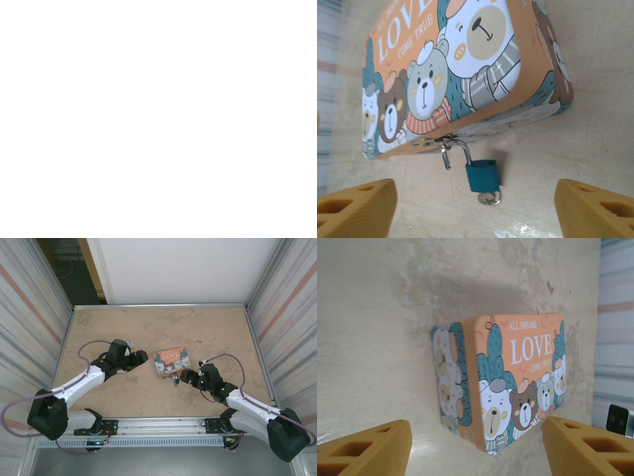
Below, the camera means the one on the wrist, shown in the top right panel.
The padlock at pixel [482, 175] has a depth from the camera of 14.7 centimeters.
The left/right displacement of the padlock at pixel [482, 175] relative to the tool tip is 0.3 centimeters right.
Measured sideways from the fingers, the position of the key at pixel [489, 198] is 1.0 centimeters right.
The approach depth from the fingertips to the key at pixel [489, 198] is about 5.1 centimeters.
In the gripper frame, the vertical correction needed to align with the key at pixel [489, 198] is 6.2 centimeters down.
